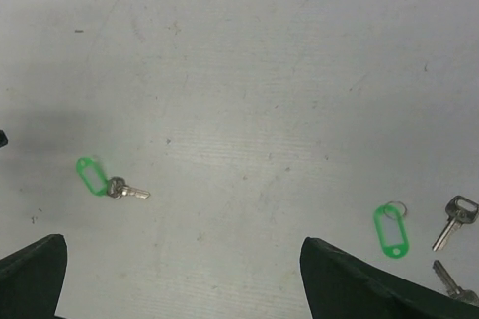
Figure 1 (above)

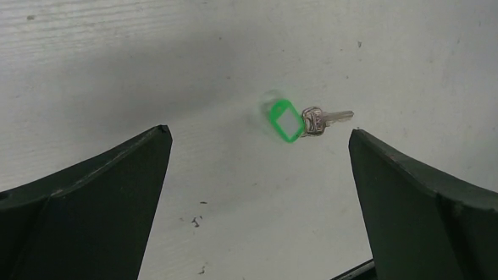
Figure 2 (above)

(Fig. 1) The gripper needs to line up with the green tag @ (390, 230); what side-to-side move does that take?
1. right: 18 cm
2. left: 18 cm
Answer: 1.
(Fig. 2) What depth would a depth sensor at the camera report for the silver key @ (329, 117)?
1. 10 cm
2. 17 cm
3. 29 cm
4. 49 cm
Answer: 3.
